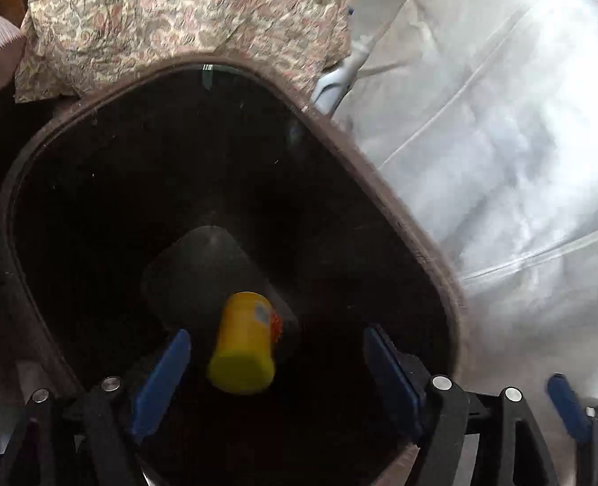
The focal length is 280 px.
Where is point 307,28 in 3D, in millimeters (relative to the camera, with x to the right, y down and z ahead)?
(24, -378, 374)

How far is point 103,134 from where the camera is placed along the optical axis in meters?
0.14

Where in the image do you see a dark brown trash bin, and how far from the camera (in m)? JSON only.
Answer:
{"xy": [383, 192], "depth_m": 0.154}

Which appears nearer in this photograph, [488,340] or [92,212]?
[92,212]

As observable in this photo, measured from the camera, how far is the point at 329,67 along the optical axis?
20.36 inches

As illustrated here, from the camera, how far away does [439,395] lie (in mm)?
63

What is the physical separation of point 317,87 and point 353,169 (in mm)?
516

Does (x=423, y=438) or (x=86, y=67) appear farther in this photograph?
(x=86, y=67)

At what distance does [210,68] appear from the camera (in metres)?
0.16

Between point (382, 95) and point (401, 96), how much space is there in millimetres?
36

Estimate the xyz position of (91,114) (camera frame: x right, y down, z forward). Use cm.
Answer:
(-12.9, -8.5, 12.3)

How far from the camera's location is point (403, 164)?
0.27m

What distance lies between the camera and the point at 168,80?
14.8 centimetres

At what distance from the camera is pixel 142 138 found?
0.567 ft

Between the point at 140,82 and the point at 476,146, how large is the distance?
260mm

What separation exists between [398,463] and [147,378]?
13.9cm

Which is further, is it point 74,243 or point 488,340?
point 488,340

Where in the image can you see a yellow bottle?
(244, 343)

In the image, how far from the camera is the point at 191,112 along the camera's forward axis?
18.2 centimetres
